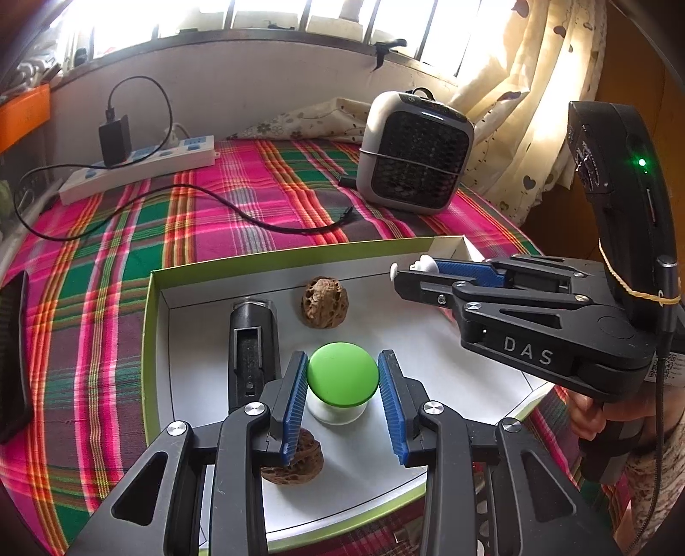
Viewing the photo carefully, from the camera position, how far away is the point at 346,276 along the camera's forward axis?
0.191 metres

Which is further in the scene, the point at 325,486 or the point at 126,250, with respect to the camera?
the point at 126,250

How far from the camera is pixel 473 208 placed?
14.38 inches

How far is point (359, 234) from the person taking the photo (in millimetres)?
238

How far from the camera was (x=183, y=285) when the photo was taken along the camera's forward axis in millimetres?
138

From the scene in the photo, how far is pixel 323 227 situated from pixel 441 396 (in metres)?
0.168

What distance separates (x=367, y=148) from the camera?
0.241 m

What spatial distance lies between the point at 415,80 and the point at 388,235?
0.488 metres

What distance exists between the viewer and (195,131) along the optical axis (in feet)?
1.183

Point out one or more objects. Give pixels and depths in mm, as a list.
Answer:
- green-capped white jar (343, 379): 109 mm
- green-rimmed white tray (151, 325): 109 mm

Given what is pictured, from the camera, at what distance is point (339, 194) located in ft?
0.936

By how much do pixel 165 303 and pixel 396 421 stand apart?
147 millimetres

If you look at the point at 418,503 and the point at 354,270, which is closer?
the point at 418,503

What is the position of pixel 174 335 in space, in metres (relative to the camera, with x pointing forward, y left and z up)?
(0.136, 0.102, -0.027)

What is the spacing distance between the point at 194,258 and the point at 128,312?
6.7 centimetres

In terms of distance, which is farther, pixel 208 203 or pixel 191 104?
pixel 191 104

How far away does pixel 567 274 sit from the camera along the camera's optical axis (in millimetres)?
108

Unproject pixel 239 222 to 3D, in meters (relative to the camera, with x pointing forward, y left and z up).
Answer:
(0.219, 0.093, 0.061)
